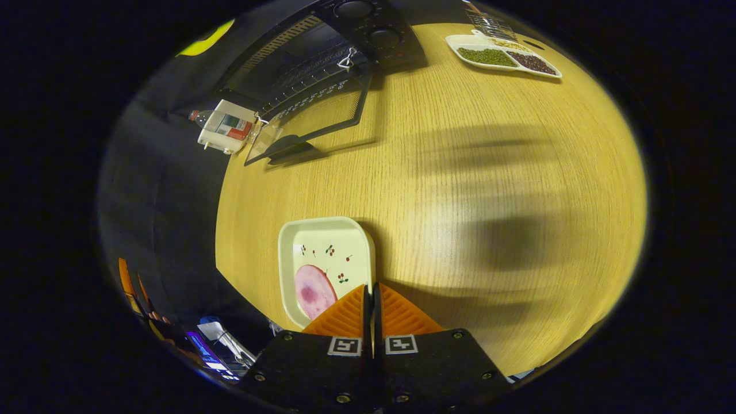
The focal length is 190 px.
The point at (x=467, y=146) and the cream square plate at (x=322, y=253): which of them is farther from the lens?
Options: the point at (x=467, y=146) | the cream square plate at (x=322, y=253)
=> the cream square plate at (x=322, y=253)
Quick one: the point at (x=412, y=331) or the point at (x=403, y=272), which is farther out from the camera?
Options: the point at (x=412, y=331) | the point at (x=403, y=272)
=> the point at (x=403, y=272)
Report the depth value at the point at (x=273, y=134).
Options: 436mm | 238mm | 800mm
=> 238mm
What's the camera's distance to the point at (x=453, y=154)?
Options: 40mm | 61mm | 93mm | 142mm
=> 142mm
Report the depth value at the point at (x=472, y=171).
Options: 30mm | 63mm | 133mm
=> 133mm
